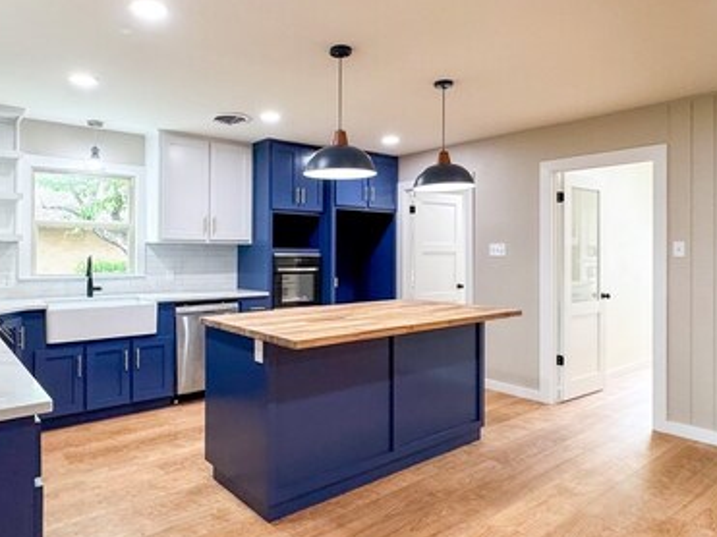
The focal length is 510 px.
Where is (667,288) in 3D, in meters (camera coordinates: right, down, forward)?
(2.24, 0.14, 3.99)

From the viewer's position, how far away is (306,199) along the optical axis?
16.6 ft

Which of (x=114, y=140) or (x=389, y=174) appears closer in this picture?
(x=114, y=140)

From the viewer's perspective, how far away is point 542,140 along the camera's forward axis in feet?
15.1

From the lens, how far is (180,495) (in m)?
2.67

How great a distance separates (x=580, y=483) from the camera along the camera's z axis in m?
3.05

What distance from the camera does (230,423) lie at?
2720mm

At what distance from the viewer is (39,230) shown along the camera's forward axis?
4.10 metres

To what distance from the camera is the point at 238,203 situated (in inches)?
193

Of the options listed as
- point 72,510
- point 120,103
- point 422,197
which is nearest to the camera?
point 72,510

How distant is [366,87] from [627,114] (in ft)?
7.05

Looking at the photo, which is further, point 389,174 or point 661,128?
point 389,174

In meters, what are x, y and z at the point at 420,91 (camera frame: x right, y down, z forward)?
(0.40, -1.22, 3.49)

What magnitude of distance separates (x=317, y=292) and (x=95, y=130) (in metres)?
2.63

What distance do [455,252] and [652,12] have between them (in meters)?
3.24

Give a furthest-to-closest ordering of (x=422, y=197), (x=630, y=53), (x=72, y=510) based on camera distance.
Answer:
(x=422, y=197) → (x=630, y=53) → (x=72, y=510)

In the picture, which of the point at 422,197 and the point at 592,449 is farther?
the point at 422,197

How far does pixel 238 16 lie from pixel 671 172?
3.28m

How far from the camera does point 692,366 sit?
389cm

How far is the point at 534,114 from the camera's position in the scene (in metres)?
4.19

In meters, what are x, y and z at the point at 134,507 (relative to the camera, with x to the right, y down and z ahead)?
(-1.16, 1.22, 2.52)

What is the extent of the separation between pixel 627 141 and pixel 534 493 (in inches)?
108

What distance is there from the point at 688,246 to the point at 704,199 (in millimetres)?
336
